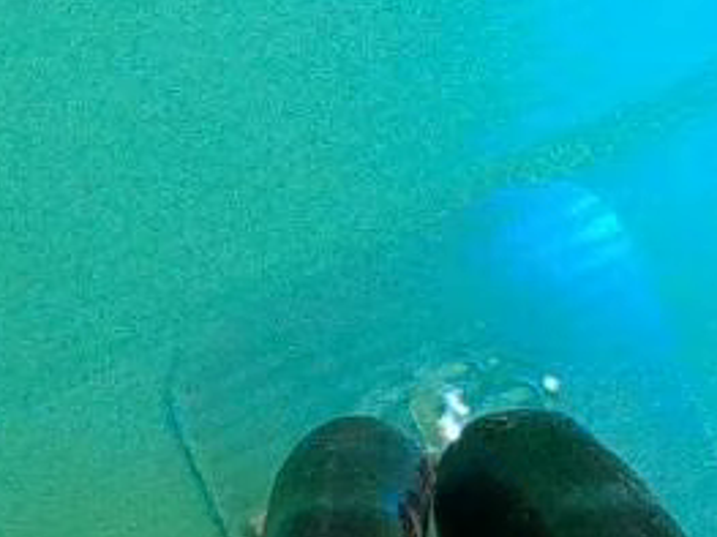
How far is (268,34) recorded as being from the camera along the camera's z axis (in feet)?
0.434

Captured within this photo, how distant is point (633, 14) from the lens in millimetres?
130

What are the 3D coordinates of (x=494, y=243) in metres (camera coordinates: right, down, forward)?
(0.015, -0.002, 0.127)

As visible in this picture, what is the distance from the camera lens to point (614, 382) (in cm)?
12.3

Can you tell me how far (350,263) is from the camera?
0.419ft

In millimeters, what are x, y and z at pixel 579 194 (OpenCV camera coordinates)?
(25, -8, 127)

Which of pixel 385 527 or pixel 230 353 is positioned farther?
pixel 230 353

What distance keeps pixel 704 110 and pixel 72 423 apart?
0.264ft

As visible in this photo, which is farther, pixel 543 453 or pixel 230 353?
pixel 230 353

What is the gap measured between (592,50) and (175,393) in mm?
62

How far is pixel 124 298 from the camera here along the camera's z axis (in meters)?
0.129

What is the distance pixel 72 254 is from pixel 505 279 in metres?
0.050

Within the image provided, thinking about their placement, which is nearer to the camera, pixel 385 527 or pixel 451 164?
pixel 385 527

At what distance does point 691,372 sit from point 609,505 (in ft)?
0.162

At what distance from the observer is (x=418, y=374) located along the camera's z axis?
125 mm

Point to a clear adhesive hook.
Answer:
(443, 404)

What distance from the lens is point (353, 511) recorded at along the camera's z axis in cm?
7.9

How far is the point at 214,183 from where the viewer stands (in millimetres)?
130
